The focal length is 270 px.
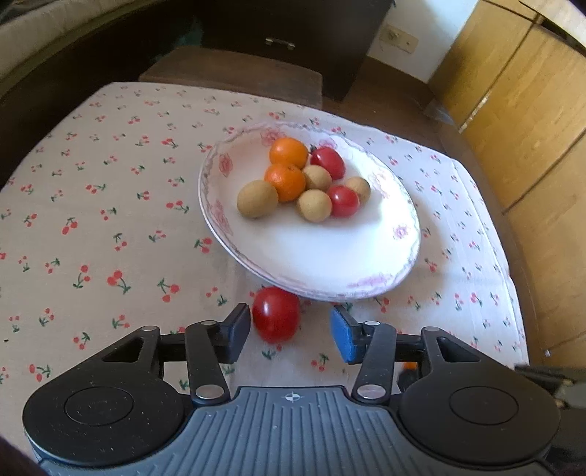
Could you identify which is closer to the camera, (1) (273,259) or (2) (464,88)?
(1) (273,259)

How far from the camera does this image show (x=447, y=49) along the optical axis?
87.9 centimetres

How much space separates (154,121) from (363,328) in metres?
0.29

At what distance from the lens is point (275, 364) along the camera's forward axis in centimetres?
16.3

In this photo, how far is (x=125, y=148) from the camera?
0.22 m

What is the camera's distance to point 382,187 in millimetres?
251

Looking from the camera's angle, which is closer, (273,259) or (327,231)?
(273,259)

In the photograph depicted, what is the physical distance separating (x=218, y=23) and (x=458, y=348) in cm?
94.9

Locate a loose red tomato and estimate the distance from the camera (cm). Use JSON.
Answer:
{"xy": [277, 314], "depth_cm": 14.8}

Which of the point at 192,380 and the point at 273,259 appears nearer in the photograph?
the point at 192,380

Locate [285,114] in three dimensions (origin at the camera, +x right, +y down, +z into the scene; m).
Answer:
(-0.008, -0.165, 0.310)

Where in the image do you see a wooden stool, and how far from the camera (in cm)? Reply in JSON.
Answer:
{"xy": [234, 73], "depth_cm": 34.4}

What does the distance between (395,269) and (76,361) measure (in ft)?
0.75

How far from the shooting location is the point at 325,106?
828 mm

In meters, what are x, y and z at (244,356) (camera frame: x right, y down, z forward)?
(-0.030, 0.067, 0.160)

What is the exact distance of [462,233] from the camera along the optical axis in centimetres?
28.3

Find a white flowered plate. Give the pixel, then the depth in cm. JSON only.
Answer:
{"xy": [319, 264], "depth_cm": 20.3}

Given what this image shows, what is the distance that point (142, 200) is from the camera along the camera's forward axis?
0.20 m

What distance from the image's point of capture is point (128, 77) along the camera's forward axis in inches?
15.56

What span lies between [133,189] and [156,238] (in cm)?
5.5
